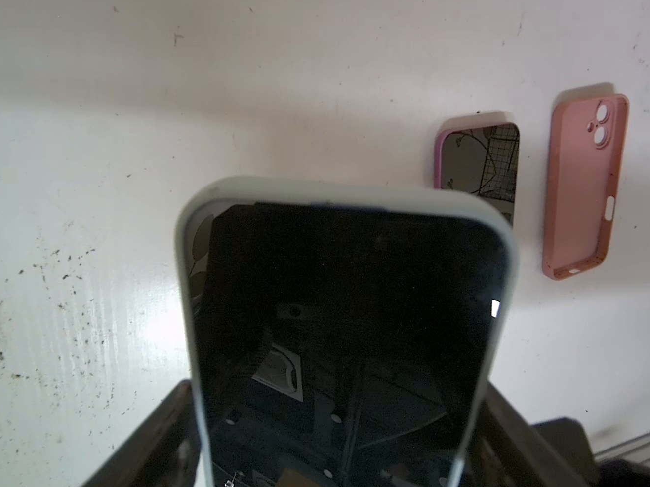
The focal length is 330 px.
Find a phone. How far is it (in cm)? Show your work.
Location: (316, 368)
Edge pixels: (187, 342), (495, 342)
Span in pixels = 495 − 187 = 308 px
True span ≈ 7.8 cm
Depth = focal length × true span / span in pixels = 330 × 7.8 / 308 = 8.4 cm
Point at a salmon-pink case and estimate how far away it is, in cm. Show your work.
Location: (589, 123)
Edge pixels: (576, 273), (591, 98)
Span in pixels = √((591 − 576)² + (273 − 98)²) = 176 px
True span ≈ 15.3 cm
Depth = focal length × true span / span in pixels = 330 × 15.3 / 176 = 28.7 cm
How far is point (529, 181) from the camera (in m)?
0.279
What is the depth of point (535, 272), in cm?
30.7
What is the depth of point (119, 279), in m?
0.190
